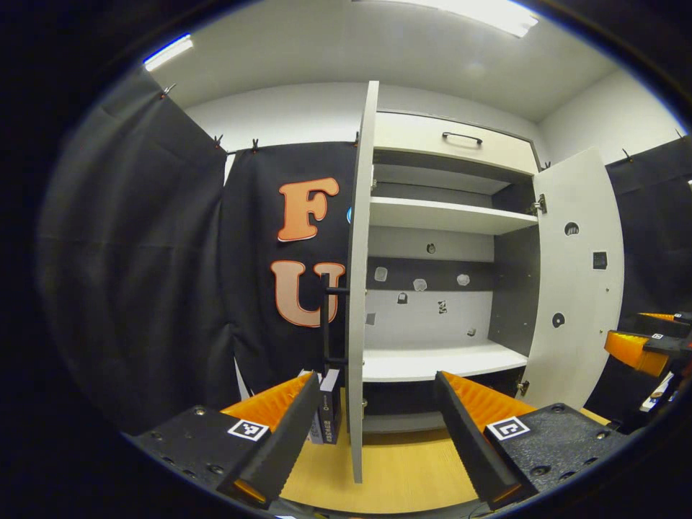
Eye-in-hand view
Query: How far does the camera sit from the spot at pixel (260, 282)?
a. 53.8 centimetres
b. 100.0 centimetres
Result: b.
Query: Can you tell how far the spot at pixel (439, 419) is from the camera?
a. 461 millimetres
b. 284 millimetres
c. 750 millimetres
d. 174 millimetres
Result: a.
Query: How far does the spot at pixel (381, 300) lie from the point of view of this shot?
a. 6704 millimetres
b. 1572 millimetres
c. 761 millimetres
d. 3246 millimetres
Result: c.
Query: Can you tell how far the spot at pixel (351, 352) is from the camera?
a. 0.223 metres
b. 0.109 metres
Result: a.
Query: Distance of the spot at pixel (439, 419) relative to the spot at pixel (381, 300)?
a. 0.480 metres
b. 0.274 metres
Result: a.
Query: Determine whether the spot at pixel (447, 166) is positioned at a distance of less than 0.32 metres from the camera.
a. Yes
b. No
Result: b.
